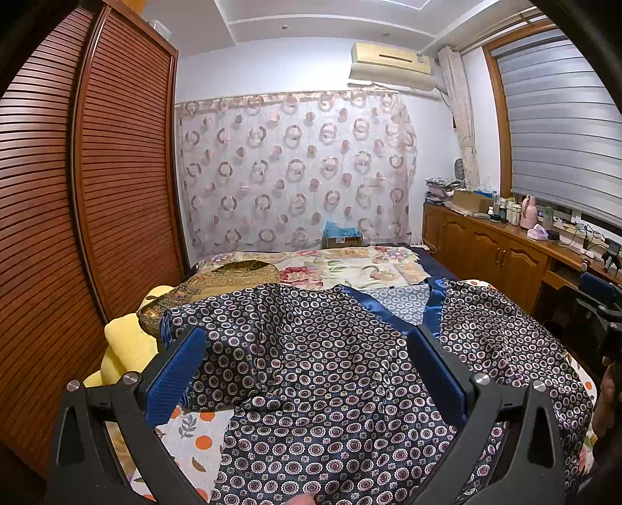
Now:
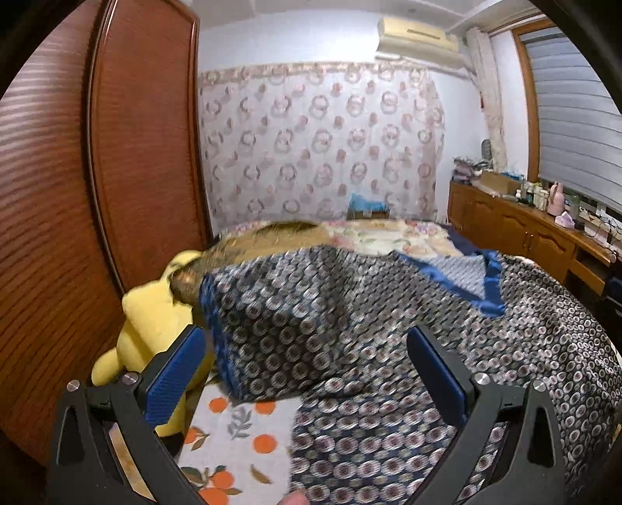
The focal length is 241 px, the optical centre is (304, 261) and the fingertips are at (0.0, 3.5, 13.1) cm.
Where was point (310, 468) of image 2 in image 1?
[233, 462]
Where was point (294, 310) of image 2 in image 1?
[230, 341]
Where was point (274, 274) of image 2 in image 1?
[219, 311]
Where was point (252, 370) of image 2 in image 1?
[198, 387]
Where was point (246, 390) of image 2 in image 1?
[193, 402]
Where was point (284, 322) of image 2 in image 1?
[221, 350]
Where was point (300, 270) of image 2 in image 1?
[241, 308]
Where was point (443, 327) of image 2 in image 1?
[365, 356]
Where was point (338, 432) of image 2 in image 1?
[256, 437]
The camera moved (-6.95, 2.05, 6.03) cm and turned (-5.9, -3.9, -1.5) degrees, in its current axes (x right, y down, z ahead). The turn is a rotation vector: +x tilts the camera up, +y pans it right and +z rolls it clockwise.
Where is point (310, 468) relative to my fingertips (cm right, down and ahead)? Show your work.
Same point in image 1: (233, 462)
Lens distortion: too large to triangulate
Estimated depth ≈ 13.9 cm
Right of the camera ≈ 0.4 cm
Down from the camera ≈ 16.6 cm
Offset = (right, down, depth) - fingertips = (0.4, 16.6, 13.9) - (0.0, 3.5, 13.1) = (0.4, 13.1, 0.8) cm
Between the fingers? no
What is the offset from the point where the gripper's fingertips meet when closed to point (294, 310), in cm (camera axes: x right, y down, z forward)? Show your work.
Same point in image 1: (230, 341)
Lens distortion: too large to triangulate
Estimated depth ≈ 23.8 cm
Right of the camera = (x - centre x) × depth / focal length = (294 - 304) × 23.8 / 241 = -1.0 cm
Down from the camera = (y - centre y) × depth / focal length = (310 - 261) × 23.8 / 241 = 4.8 cm
Offset = (right, down, depth) - fingertips = (-1.0, 4.8, 23.8) - (0.0, 3.5, 13.1) = (-1.0, 1.3, 10.7) cm
Between the fingers? no
